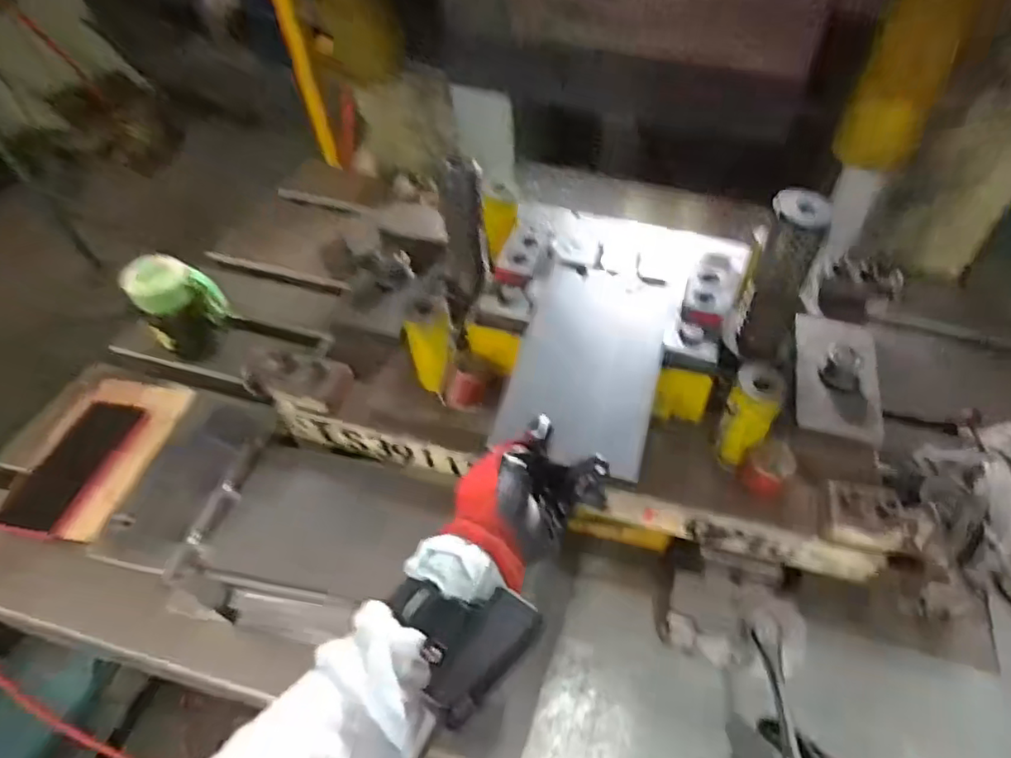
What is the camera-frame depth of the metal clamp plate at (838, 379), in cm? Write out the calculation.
Edges: (839, 320), (839, 437)
Actual size across the view ≈ 11.8 cm
Size in pixels = 437 − 320 = 117 px
Focal length ≈ 590 px
Depth = focal length × actual size ÷ size in pixels = 590 × 11.8 ÷ 117 = 59.5 cm
